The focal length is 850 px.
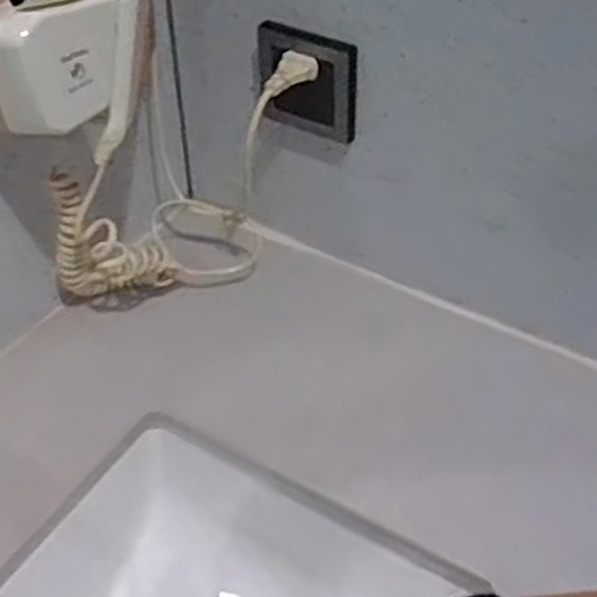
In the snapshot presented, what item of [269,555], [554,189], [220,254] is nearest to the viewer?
[554,189]

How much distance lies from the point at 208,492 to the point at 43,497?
0.434 feet

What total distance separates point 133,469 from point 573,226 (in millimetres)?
408

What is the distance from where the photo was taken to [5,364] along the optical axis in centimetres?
73.6

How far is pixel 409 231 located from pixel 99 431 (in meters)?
0.305

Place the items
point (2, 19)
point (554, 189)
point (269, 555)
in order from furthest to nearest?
point (269, 555) > point (554, 189) > point (2, 19)

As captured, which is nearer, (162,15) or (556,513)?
(556,513)

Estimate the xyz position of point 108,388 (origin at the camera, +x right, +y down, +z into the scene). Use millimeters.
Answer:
(-157, 73, 731)

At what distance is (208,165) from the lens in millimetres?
861

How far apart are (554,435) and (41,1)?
0.490 m

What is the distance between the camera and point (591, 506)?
654 millimetres

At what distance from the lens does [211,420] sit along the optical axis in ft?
2.310

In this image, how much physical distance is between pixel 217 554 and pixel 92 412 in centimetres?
15.5

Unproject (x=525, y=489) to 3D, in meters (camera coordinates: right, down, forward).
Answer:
(0.177, 0.148, 0.671)

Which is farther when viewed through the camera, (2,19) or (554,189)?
(554,189)

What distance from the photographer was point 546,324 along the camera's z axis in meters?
0.718

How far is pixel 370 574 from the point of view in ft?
2.132

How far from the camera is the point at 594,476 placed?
665 millimetres

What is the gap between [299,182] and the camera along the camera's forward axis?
2.606ft

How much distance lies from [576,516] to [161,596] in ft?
1.146

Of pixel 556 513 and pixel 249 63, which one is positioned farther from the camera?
pixel 249 63

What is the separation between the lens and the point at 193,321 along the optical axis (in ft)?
2.577

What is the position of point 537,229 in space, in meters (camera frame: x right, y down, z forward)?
(0.192, -0.055, 0.673)
